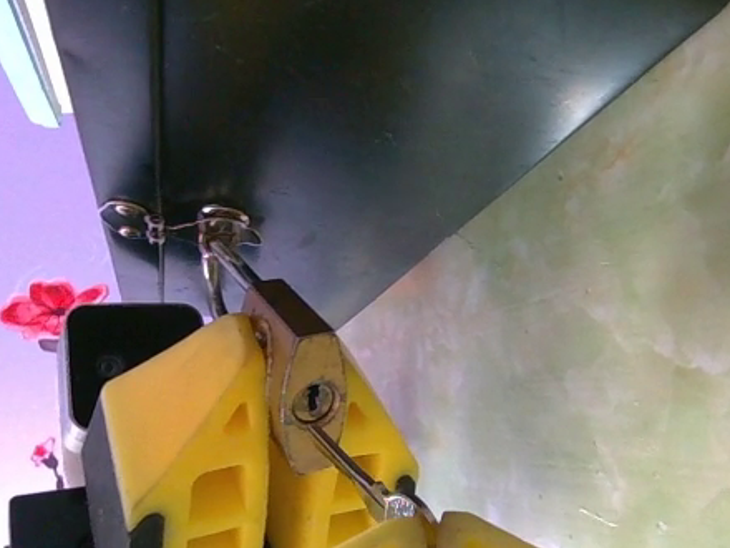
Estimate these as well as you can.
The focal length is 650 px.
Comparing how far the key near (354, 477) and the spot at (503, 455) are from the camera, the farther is the spot at (503, 455).
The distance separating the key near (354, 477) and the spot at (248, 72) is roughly 7.4 centimeters.
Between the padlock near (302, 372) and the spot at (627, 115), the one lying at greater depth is the spot at (627, 115).
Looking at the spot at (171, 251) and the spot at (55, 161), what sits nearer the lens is the spot at (171, 251).
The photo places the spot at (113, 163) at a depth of 13.6 centimeters.
